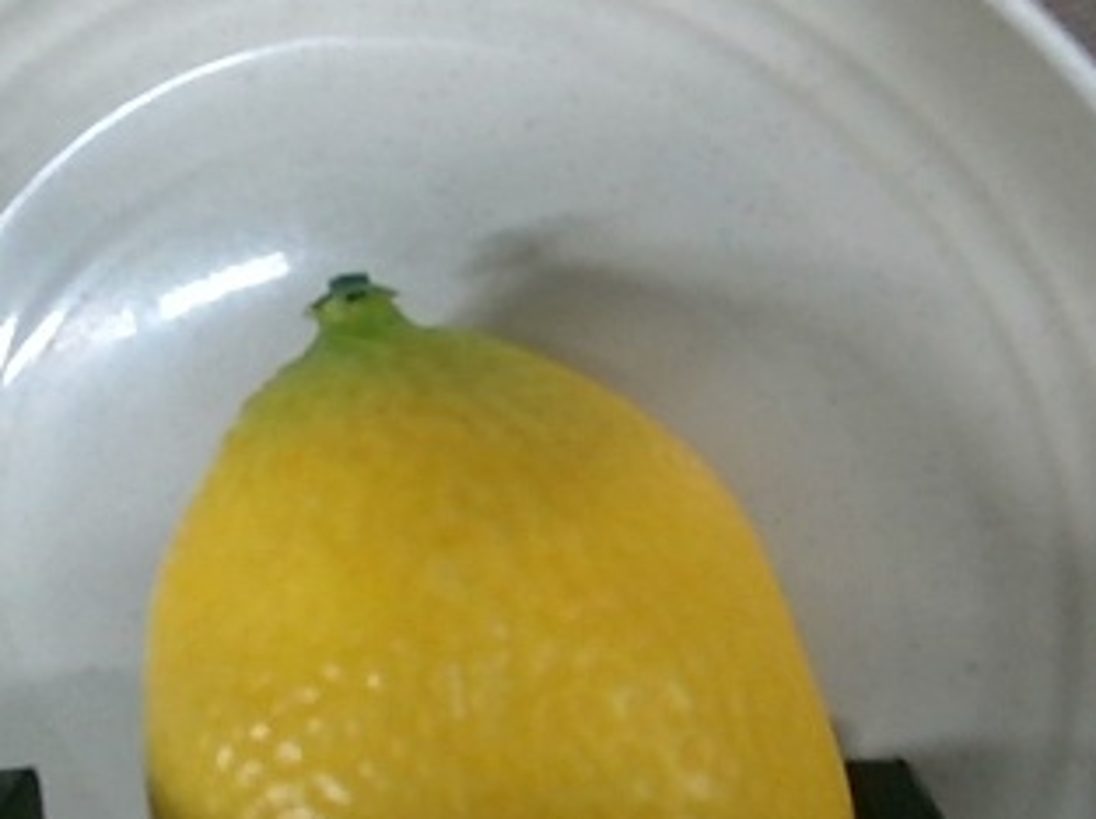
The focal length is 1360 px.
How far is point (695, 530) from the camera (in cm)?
11.5
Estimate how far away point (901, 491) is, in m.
0.146
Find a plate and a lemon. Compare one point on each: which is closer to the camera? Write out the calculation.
Plate: at (222, 19), depth ≈ 15.2 cm
Lemon: at (502, 782), depth ≈ 10.0 cm
Depths: 10.0 < 15.2
Closer: lemon
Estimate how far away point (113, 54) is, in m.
0.155
